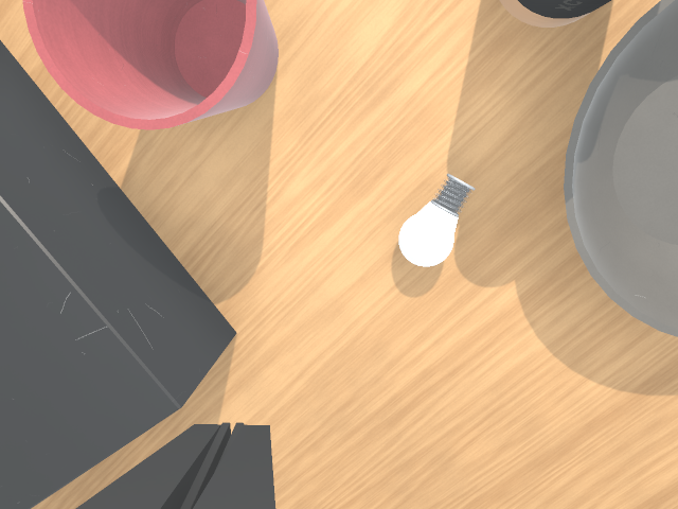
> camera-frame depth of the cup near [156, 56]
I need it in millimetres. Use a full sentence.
Measured from the camera, the cup near [156, 56] is 190 millimetres away.
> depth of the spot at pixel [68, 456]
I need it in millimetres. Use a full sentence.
Measured from the camera, the spot at pixel [68, 456] is 179 millimetres away.
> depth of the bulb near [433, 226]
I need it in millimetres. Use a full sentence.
Measured from the camera, the bulb near [433, 226] is 194 millimetres away.
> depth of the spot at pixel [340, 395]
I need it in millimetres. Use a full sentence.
Measured from the camera, the spot at pixel [340, 395] is 240 millimetres away.
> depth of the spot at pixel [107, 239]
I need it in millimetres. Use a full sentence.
Measured from the camera, the spot at pixel [107, 239] is 192 millimetres away.
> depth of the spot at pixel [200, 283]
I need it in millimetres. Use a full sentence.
Measured from the camera, the spot at pixel [200, 283] is 232 millimetres away.
